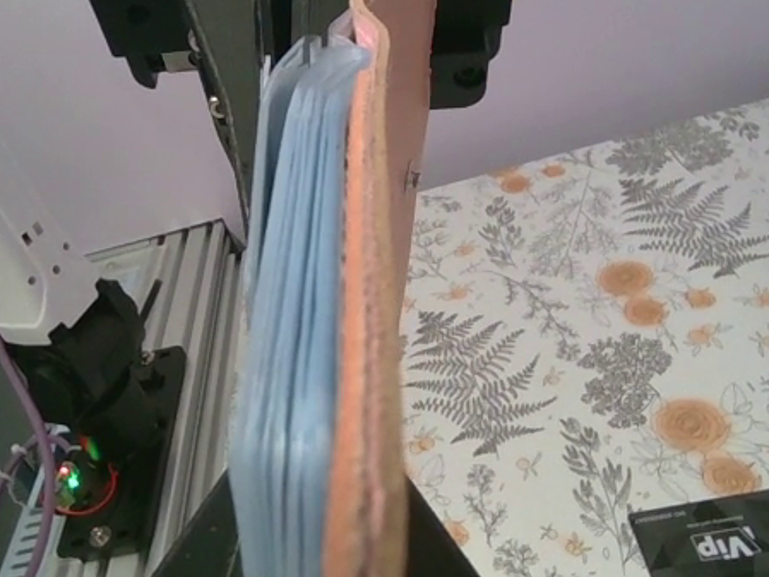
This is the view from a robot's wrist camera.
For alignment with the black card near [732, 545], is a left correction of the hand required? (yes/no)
no
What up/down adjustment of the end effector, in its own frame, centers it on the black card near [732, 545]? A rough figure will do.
Go 0.24 meters down.
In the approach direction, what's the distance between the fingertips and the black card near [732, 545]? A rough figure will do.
Around 0.22 meters to go.
